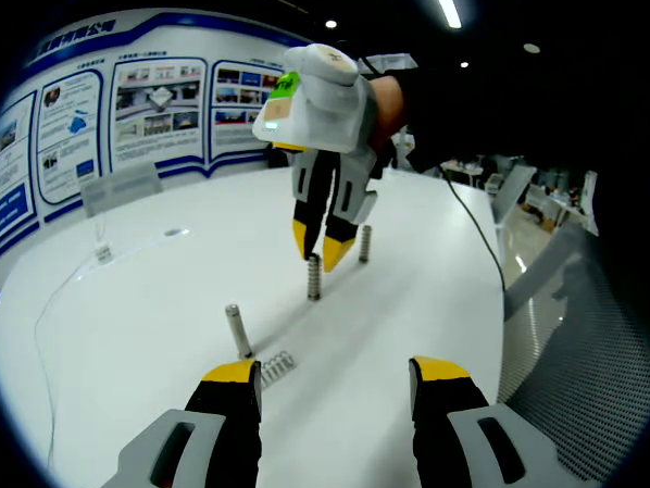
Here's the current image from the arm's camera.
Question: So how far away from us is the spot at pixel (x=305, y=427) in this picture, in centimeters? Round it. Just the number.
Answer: 13

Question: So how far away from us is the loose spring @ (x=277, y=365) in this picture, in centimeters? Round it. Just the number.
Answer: 17

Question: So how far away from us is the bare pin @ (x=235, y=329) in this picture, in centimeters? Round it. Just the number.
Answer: 16

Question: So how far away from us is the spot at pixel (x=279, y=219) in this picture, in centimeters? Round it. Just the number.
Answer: 51

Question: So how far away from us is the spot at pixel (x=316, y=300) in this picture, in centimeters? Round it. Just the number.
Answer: 26

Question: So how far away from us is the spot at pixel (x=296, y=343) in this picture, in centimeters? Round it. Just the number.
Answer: 20

